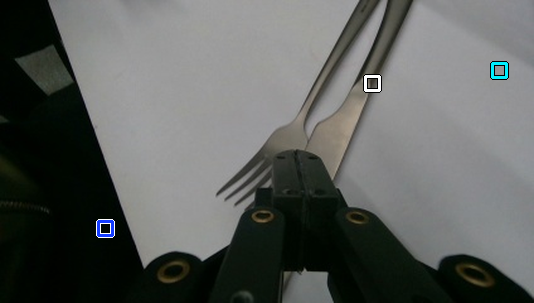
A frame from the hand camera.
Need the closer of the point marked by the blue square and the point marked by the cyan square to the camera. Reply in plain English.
The point marked by the cyan square is closest.
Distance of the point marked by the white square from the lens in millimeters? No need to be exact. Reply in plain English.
The depth is 160 mm.
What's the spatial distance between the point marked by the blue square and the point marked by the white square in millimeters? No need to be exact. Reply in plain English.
About 190 mm.
